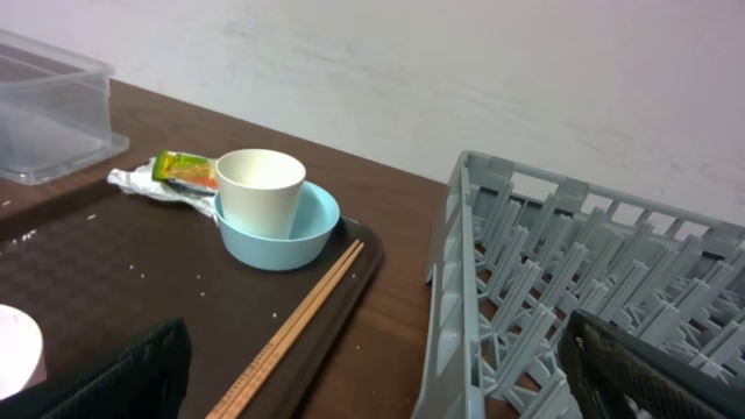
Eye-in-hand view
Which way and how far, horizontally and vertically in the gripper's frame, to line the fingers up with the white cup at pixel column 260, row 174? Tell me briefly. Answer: It's 4.0 inches to the left and 1.8 inches down.
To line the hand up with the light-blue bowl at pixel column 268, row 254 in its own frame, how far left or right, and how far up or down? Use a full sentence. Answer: The gripper should go 3.5 inches to the left and 4.0 inches down.
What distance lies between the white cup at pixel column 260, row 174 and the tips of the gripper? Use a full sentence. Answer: From the fingertips, the distance to the white cup at pixel column 260, row 174 comes to 11.1 inches.
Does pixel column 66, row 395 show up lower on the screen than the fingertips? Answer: Yes.
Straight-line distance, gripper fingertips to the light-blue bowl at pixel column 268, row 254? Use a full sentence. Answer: The distance separating the light-blue bowl at pixel column 268, row 254 from the fingertips is 9.8 inches.
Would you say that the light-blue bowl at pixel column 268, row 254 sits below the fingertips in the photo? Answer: No.
